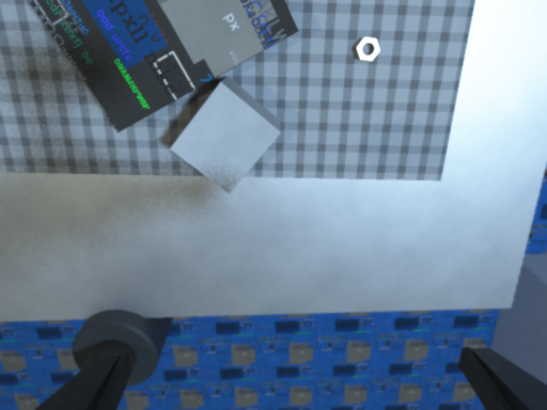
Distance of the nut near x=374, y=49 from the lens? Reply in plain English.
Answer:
The nut near x=374, y=49 appears at a camera distance of 0.318 m.
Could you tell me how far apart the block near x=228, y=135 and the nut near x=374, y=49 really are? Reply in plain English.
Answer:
Straight-line distance, the block near x=228, y=135 to the nut near x=374, y=49: 0.137 m.
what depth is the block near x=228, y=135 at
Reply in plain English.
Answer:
In camera coordinates, the block near x=228, y=135 has a depth of 0.297 m.
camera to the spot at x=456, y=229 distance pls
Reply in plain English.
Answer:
From the lens, the spot at x=456, y=229 is about 0.389 m away.
